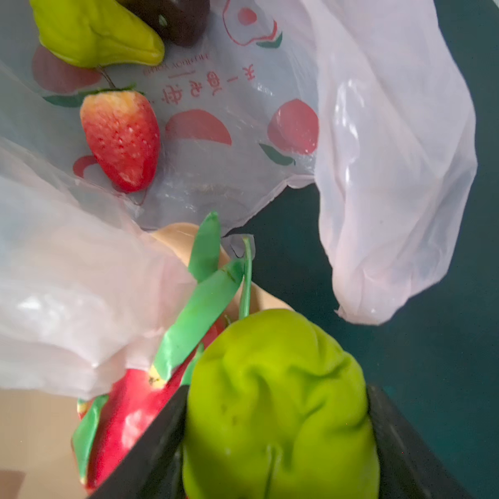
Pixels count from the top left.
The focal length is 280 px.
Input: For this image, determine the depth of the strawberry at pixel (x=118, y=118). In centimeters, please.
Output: 22.1 centimeters.
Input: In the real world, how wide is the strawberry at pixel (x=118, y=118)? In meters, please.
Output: 0.055 meters.
